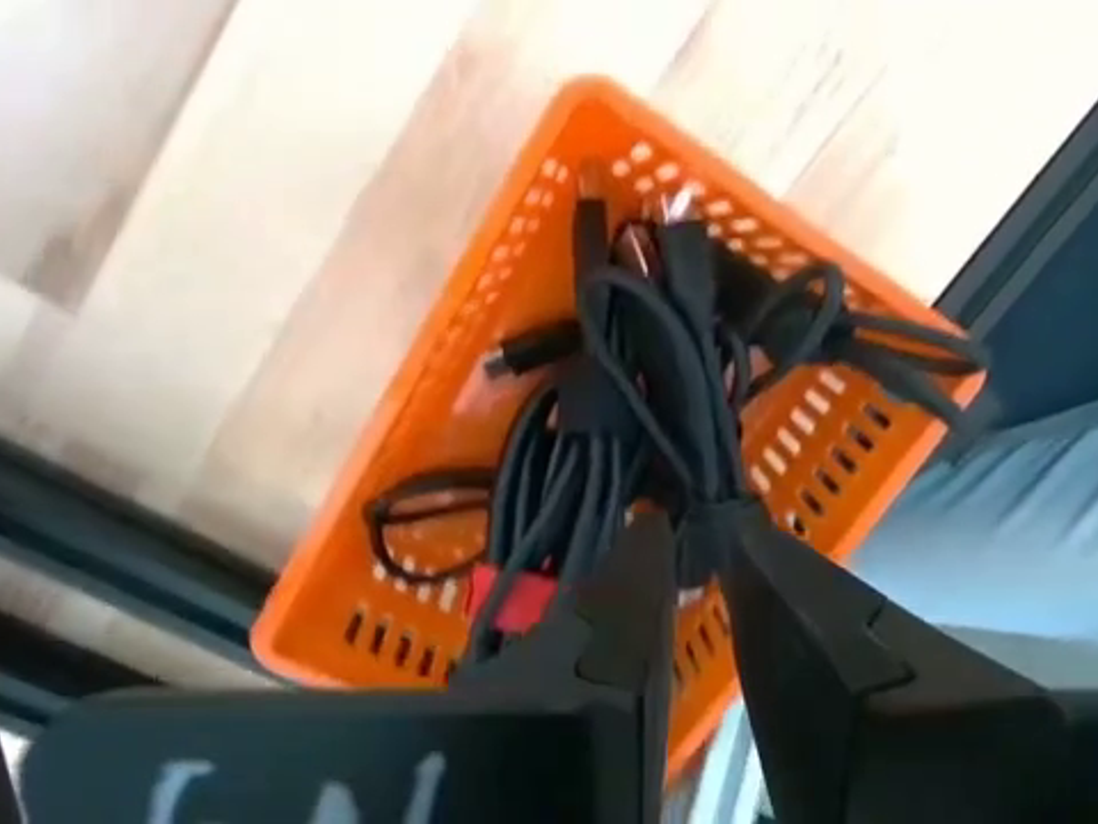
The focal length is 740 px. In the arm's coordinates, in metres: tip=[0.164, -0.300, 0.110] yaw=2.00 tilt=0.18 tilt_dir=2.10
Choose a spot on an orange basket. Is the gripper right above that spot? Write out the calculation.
Orange basket: at (353, 630)
Going straight down, the gripper lands at: (632, 409)
Gap right in the image: about -0.073 m
Gap up in the image: about -0.062 m
Image right, in the arm's axes = (cos(yaw), sin(yaw)) = (cos(2.00), sin(2.00)) = (-0.416, 0.909)
Image up, in the arm's axes = (-sin(yaw), cos(yaw)) = (-0.909, -0.416)
Move = gap right * image right + gap up * image up = -0.073 * (-0.416, 0.909) + (-0.062) * (-0.909, -0.416) = (0.087, -0.041) m
New position = tip + move = (0.164, -0.300) + (0.087, -0.041) = (0.251, -0.341) m
Length of the move = sqrt(0.087^2 + (-0.041)^2) = 0.096 m
Lined up (within 0.02 m)? 0.096 >= 0.02, so no
